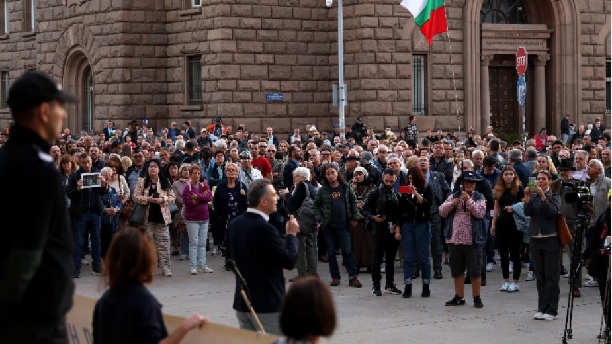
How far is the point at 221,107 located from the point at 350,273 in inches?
596

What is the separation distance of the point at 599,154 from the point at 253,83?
12544 millimetres

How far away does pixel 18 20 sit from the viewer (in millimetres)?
38000

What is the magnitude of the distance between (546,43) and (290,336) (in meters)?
29.4

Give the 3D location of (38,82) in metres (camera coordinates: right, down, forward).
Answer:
(-1.09, -0.37, 4.20)

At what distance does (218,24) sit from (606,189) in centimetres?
1735

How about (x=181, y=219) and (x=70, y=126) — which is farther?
(x=70, y=126)

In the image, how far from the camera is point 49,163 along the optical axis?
13.6 feet

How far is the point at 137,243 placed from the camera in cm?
505

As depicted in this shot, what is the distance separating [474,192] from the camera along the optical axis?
1327 cm

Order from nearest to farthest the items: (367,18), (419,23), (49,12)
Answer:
(419,23)
(367,18)
(49,12)

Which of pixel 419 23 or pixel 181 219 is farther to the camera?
pixel 419 23

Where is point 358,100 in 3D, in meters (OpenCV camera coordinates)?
(1.49, -2.03, 29.48)

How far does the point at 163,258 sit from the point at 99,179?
1.58 metres

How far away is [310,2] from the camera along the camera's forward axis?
1195 inches

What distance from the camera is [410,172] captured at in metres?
14.2

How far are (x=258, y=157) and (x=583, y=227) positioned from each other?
351 inches

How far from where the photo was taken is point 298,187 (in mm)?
15375

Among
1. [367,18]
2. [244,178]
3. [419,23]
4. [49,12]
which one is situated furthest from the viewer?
[49,12]

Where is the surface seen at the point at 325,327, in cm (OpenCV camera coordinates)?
(8, 64, 421)

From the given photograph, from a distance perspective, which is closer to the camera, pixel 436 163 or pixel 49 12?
pixel 436 163

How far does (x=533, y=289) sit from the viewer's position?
47.2 feet

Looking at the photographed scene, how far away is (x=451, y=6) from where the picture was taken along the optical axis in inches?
1193
